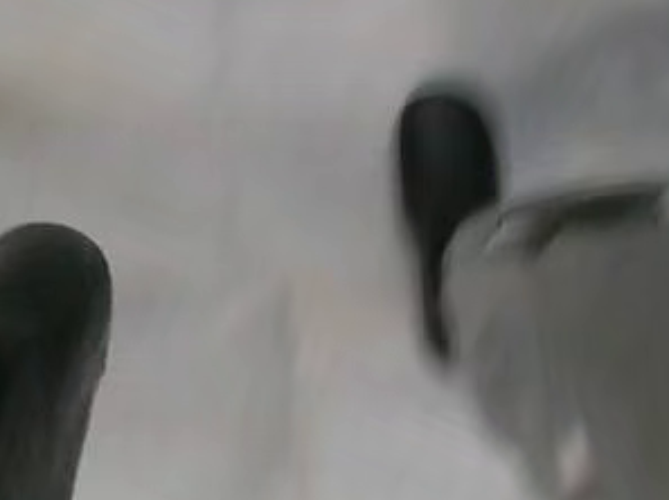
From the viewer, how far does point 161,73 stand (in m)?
0.568

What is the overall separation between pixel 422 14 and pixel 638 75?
14.5 cm

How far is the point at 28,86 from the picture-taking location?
566 millimetres

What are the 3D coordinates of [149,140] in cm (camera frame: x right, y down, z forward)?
(-11.7, -6.9, 57.5)

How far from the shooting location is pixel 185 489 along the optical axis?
2.024 ft

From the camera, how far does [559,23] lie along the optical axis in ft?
1.867

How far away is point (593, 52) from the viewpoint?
0.573 m

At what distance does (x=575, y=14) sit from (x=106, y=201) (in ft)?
1.051

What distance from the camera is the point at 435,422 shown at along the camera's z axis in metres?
0.610

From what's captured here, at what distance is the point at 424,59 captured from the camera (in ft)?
1.869

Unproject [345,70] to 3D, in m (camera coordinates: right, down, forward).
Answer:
(0.008, -0.113, 0.571)

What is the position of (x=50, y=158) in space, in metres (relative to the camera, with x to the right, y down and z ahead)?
(-0.179, -0.057, 0.573)

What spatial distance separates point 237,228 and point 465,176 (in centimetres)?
14.9

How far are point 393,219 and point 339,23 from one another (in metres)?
0.129

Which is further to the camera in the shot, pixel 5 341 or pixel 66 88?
pixel 66 88

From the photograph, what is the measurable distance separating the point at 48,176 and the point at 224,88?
0.125m

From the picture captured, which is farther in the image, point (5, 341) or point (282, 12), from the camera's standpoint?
point (282, 12)

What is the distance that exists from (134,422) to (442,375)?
0.208 meters

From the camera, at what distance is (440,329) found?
1.956ft

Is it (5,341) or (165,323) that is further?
(165,323)

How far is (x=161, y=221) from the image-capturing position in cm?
58.4
